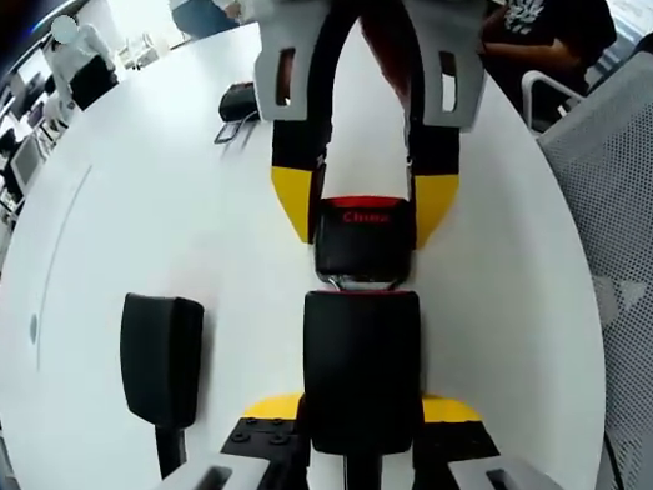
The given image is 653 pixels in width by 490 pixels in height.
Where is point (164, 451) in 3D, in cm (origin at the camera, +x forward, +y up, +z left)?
(10.3, -12.2, 10.8)

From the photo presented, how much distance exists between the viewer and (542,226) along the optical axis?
0.14 metres

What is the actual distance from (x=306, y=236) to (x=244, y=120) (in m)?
0.14

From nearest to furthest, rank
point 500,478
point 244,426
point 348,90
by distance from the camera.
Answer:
point 500,478
point 244,426
point 348,90

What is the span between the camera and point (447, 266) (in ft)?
0.47

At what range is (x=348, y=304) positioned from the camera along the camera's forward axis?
0.340 ft

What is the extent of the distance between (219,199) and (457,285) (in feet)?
0.56

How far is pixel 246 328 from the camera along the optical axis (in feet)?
0.46

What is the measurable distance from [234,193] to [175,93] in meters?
0.27

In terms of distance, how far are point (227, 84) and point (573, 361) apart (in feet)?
1.41

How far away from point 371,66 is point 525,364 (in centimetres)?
31.7

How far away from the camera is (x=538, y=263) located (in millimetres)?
135

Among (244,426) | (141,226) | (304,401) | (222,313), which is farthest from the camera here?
(141,226)

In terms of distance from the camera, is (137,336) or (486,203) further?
(486,203)

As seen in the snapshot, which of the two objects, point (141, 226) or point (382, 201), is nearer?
point (382, 201)

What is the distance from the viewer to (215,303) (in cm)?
14.8

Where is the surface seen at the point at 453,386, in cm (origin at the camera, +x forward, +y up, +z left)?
(11.2, -7.4, -6.5)

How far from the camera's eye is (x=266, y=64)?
9.8cm

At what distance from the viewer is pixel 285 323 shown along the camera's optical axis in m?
0.14

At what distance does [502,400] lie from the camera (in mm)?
103

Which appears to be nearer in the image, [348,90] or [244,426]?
[244,426]

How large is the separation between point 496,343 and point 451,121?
0.389 ft

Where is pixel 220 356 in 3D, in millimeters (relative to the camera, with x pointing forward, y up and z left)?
(133, -62, 63)
